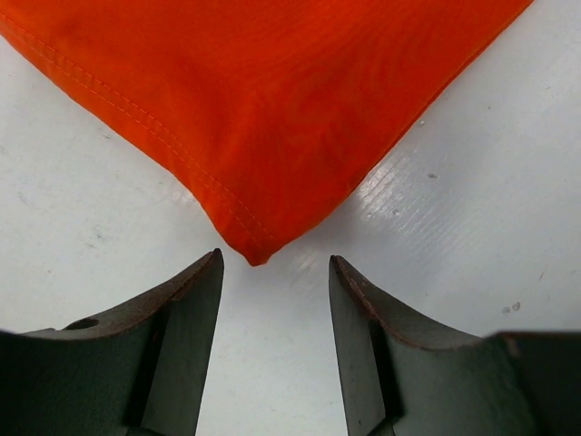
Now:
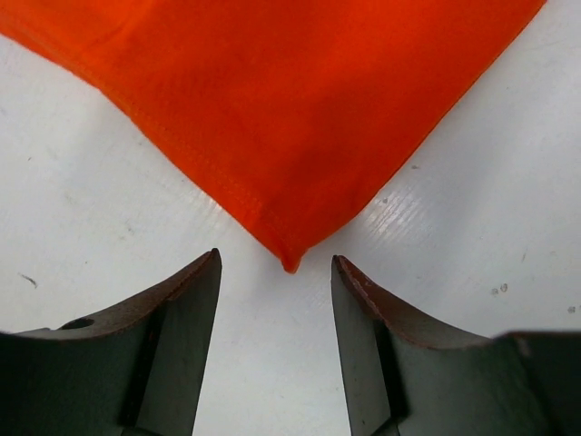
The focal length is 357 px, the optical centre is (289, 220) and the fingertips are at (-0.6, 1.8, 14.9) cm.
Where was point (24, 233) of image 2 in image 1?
out of view
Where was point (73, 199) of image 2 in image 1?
[28, 200]
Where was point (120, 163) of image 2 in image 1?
[84, 161]
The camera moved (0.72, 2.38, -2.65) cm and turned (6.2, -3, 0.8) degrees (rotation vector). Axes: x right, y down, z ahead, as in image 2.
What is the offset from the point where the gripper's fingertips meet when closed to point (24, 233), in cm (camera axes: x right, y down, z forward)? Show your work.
Same point in image 1: out of view, so can't triangulate
Depth by eye ≈ 21.7 cm
Right of the camera ≈ -16.4 cm
Down from the camera ≈ 0.8 cm
From the fingertips = (right, down, depth) − fingertips = (-16.4, 0.8, 21.7) − (-0.6, 1.8, 14.9) = (-15.8, -1.0, 6.8) cm
Between the fingers? no
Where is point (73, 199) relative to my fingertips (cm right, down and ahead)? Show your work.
Same point in image 1: (28, 200)
Lens distortion: small
Without the rotation = (28, 200) rotated by (-6.2, 3, -0.8) degrees = (56, 242)
Shift in y = 242 − 199 = 43 px
Pixels from centre = 242 − 220 = 22 px
Depth = (focal length × move down − pixels from centre × move ahead) ÷ shift = (357 × 2.38 − 22 × (-2.65)) ÷ 43 = (849.66 − (-58.3)) ÷ 43 = 907.96 ÷ 43 = 21.1 cm
Right of the camera = (x − centre x) × depth ÷ focal length = (73 − 289) × 21.1 ÷ 357 = -12.8 cm
Down from the camera = (y − centre y) × depth ÷ focal length = (199 − 220) × 21.1 ÷ 357 = -1.2 cm
From the fingertips = (right, down, depth) − fingertips = (-12.8, -1.2, 21.1) − (-0.6, 1.8, 14.9) = (-12.2, -3.0, 6.2) cm
Between the fingers? no
